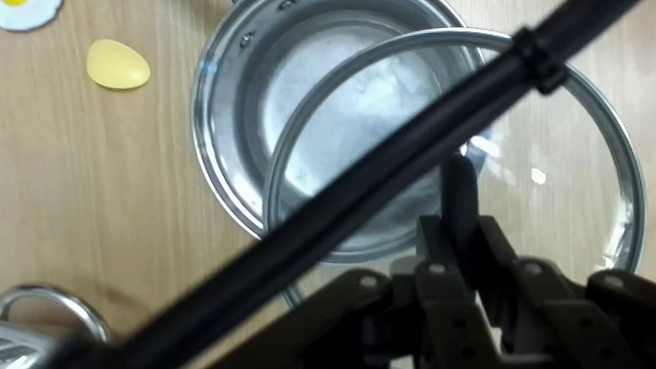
Along the camera's viewing axis, the point at [550, 189] is 36.7 cm out.
Along the camera's viewing axis, the point at [557, 311] is 9.8 cm out.
Along the camera's viewing axis, the point at [212, 230] is 40.2 cm out.
Along the camera's viewing axis, the point at [521, 222] is 37.3 cm out.
Along the camera's viewing axis, the point at [507, 23] is 35.8 cm out.
Along the camera's viewing axis, the point at [600, 142] is 35.9 cm out.
From the lens, the point at [65, 259] is about 41.9 cm away.
Going straight from the point at [550, 189] to the point at [600, 142] covers 5.2 cm.
